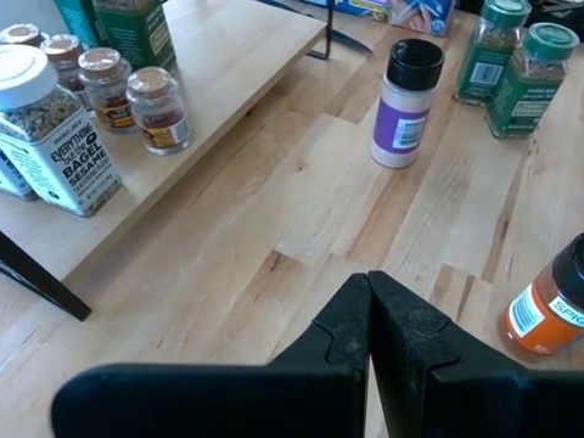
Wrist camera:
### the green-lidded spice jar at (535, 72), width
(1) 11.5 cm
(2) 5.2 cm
2

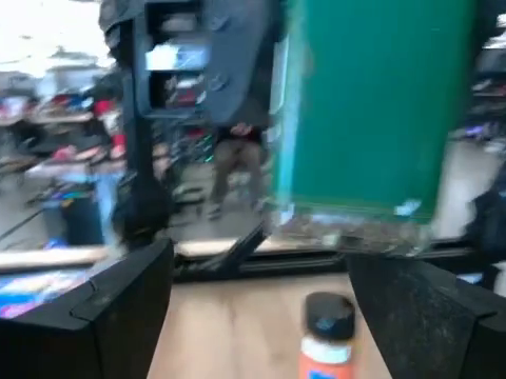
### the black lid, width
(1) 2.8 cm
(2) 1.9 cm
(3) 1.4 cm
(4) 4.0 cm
4

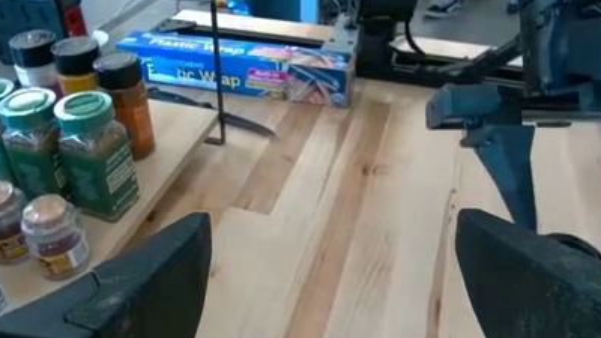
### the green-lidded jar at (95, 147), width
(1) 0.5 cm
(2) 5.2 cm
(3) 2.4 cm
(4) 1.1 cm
2

